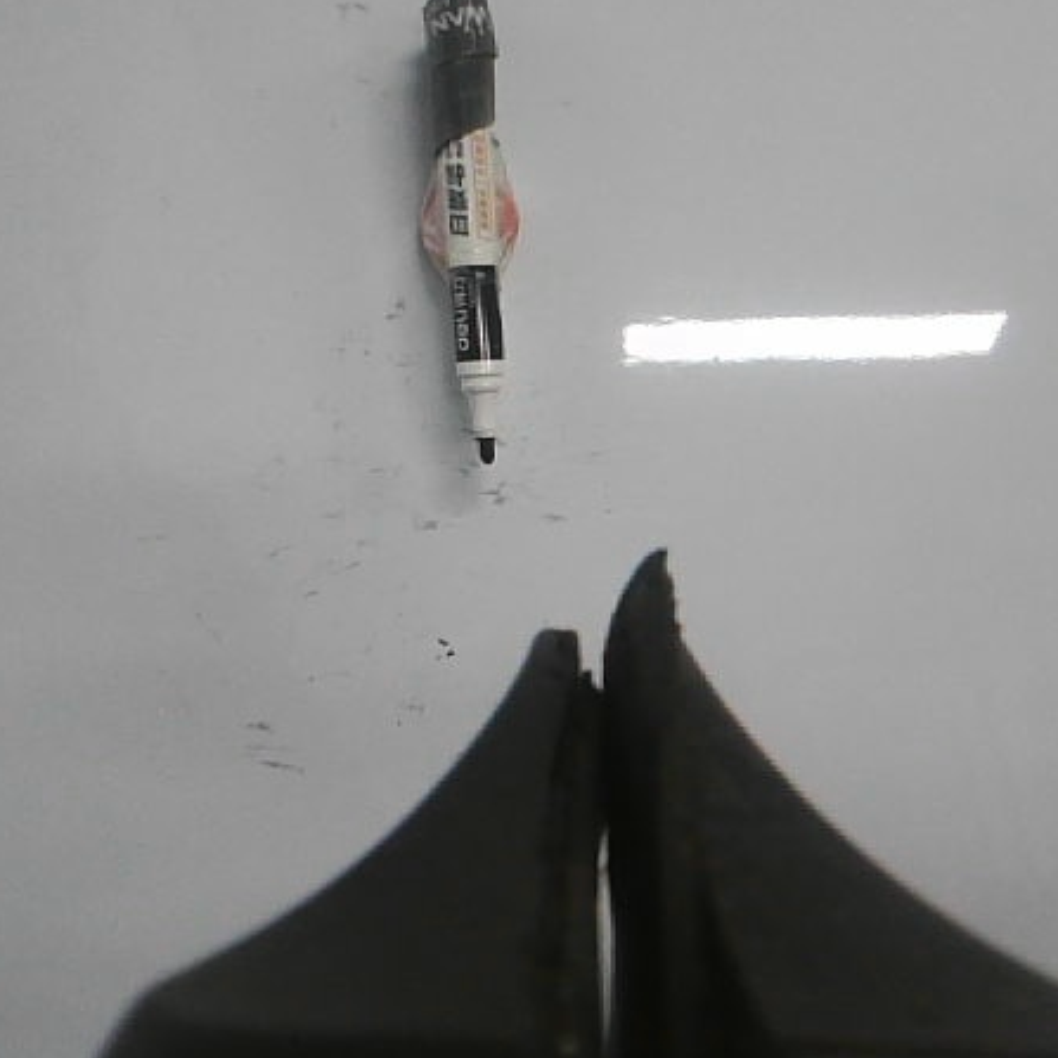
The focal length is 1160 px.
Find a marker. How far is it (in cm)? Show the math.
Position in the image: (472, 221)
Edge pixels: (422, 222), (517, 222)
Span in the image = 517 - 422 = 95 px
Physical span: about 2.8 cm
Depth = focal length * physical span / span in the image = 1160 * 2.8 / 95 = 34.2 cm
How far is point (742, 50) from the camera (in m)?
0.365
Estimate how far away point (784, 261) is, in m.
0.368
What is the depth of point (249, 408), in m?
0.360
